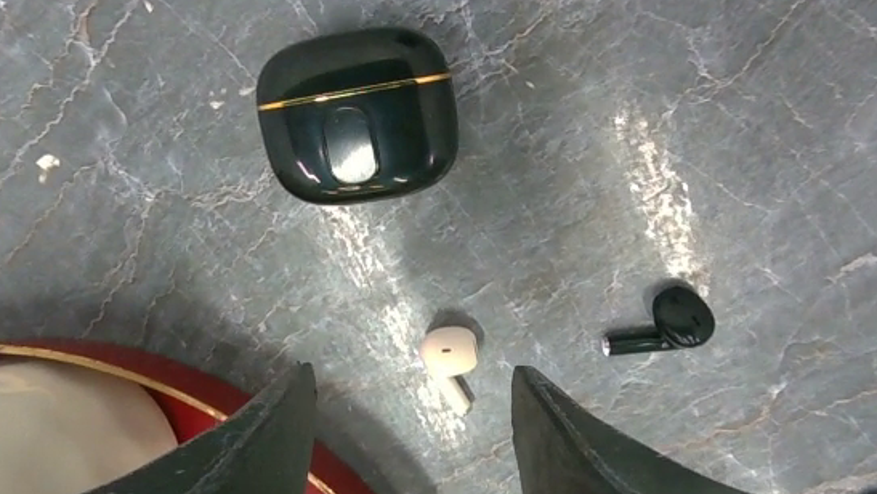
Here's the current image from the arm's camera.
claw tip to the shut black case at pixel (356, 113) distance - 7 cm
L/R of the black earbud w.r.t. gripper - right
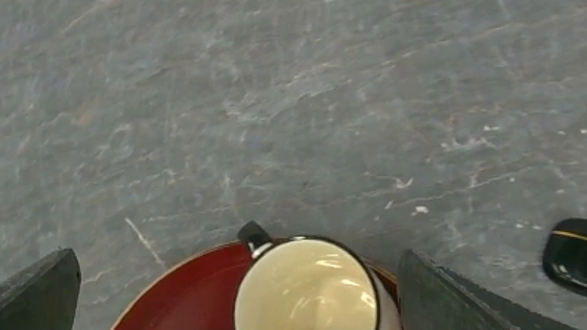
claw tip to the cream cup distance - 27 cm
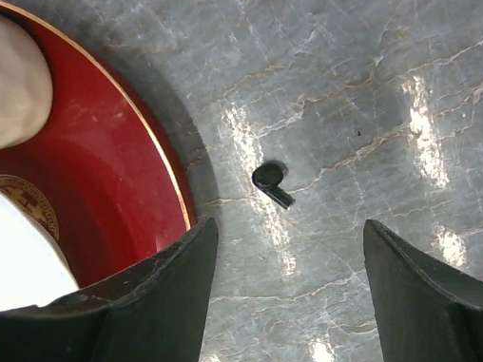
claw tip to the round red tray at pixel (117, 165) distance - 15 cm
